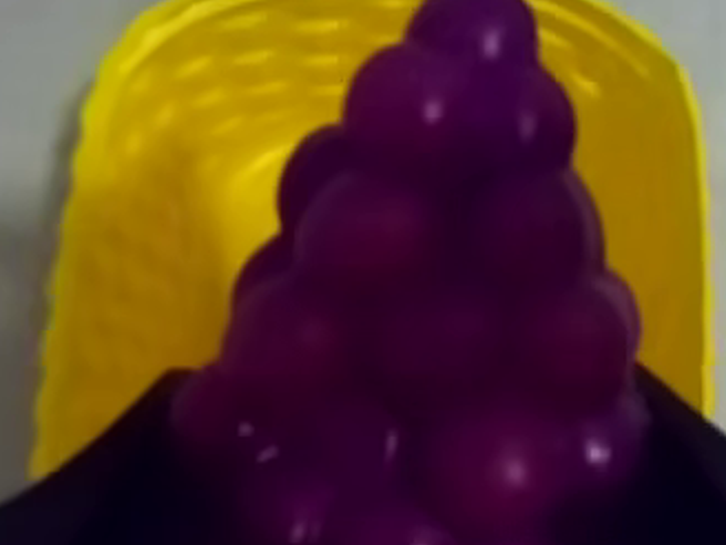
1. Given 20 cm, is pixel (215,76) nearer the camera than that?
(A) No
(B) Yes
(A) No
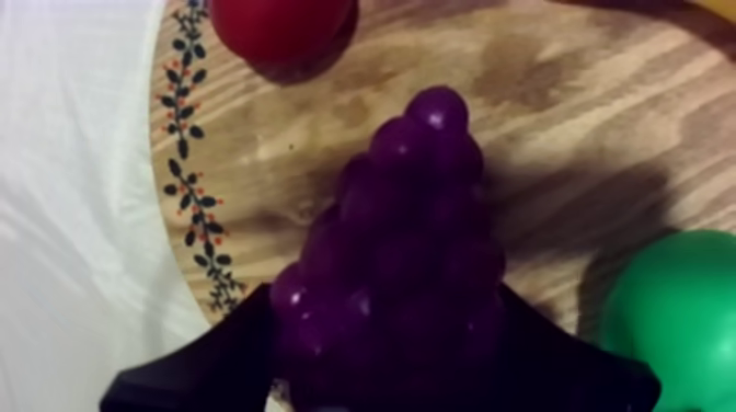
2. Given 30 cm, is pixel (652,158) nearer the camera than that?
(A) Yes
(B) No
(A) Yes
